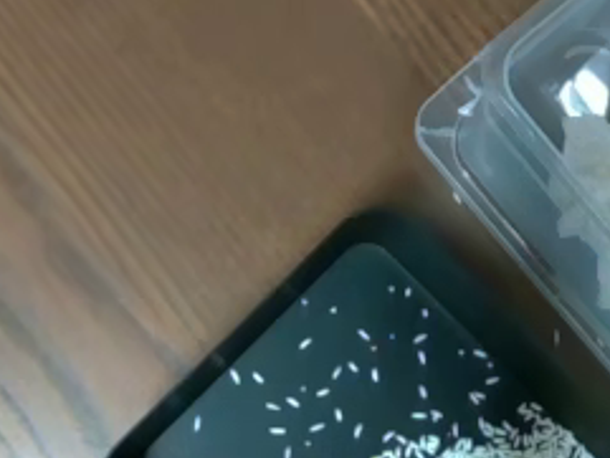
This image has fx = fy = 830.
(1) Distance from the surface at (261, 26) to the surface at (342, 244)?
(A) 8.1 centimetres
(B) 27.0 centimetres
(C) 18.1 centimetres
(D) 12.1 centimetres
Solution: D
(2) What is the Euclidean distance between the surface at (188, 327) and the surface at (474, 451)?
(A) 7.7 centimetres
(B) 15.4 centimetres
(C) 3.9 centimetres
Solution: B
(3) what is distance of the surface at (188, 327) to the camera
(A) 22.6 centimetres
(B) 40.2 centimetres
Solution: B
